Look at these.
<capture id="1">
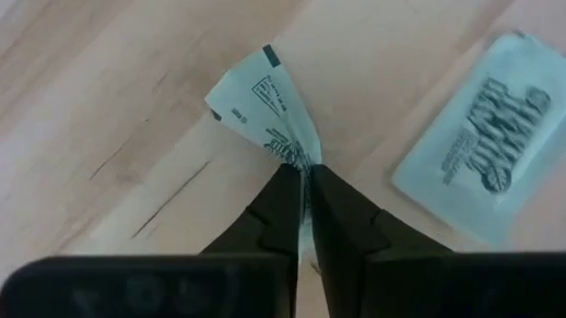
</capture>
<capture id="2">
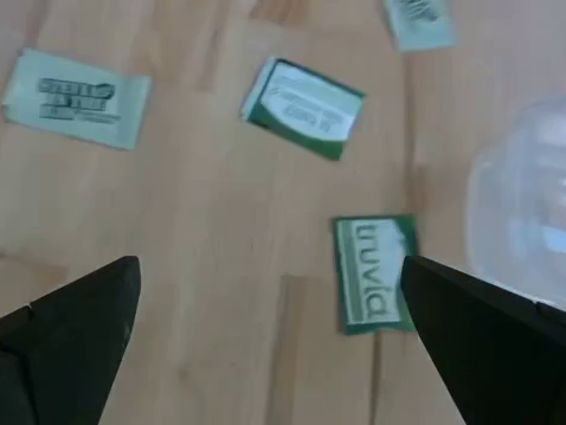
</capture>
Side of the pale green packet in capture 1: right.
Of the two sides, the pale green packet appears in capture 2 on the left.
